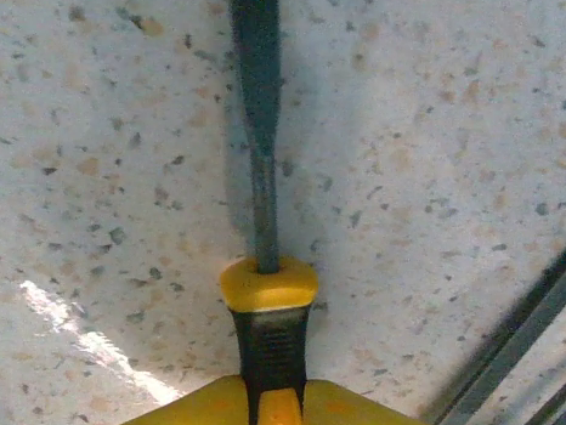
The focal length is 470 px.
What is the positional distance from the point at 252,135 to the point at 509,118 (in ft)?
0.160

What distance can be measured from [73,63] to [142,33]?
12mm

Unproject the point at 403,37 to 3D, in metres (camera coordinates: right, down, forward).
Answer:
(0.020, -0.029, 0.080)

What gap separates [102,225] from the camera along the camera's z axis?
0.081 m

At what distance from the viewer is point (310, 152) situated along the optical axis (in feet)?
0.276

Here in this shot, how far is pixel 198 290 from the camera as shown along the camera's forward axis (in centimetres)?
8.9

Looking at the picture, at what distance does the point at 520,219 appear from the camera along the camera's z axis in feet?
0.320

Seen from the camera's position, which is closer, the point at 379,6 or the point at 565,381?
the point at 379,6

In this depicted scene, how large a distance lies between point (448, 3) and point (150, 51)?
0.161 feet

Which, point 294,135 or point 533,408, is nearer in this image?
point 294,135

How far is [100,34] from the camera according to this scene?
2.80 inches

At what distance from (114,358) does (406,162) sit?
68 millimetres

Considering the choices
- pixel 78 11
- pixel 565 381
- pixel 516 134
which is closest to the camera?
pixel 78 11

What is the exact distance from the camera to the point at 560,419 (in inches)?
4.74

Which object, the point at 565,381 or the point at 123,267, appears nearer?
the point at 123,267

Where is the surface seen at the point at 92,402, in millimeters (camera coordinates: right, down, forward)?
(-39, 39, 94)

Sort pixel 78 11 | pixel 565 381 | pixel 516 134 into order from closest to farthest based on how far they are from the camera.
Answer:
pixel 78 11, pixel 516 134, pixel 565 381

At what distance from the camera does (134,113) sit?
76mm

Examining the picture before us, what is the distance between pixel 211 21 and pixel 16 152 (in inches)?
1.47

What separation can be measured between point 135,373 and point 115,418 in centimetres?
1.2

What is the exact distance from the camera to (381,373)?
105 mm

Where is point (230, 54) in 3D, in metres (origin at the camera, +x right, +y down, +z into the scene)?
(-0.008, -0.025, 0.076)

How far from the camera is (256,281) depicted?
8.3 cm
